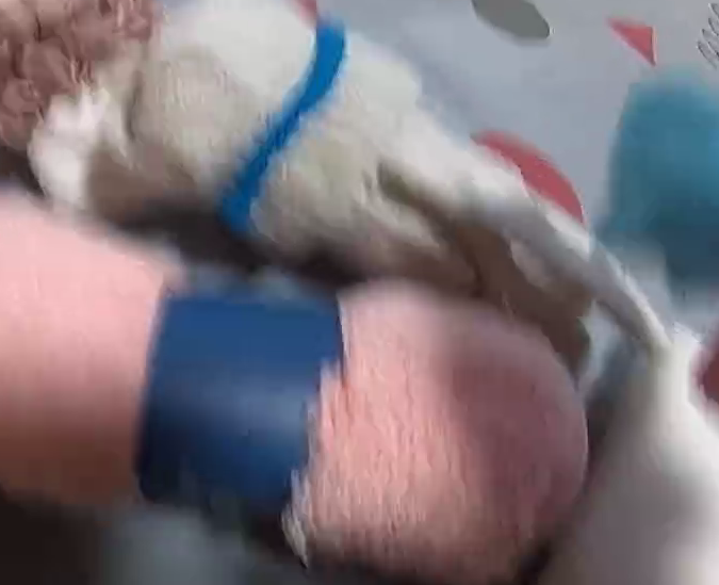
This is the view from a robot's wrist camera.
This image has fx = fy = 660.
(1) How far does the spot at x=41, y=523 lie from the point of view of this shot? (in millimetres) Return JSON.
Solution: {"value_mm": 116}
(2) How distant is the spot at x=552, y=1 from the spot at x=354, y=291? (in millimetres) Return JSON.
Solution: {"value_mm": 177}
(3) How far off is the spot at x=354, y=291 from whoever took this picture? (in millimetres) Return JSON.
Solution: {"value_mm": 160}
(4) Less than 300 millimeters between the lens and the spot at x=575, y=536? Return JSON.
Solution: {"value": true}
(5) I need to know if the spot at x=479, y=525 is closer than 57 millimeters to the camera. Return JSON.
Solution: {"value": false}
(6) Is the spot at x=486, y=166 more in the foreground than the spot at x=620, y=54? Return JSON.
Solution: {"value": true}
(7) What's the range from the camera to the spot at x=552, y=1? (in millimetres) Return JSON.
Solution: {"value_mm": 251}
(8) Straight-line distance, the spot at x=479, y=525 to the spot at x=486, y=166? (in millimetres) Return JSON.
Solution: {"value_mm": 79}
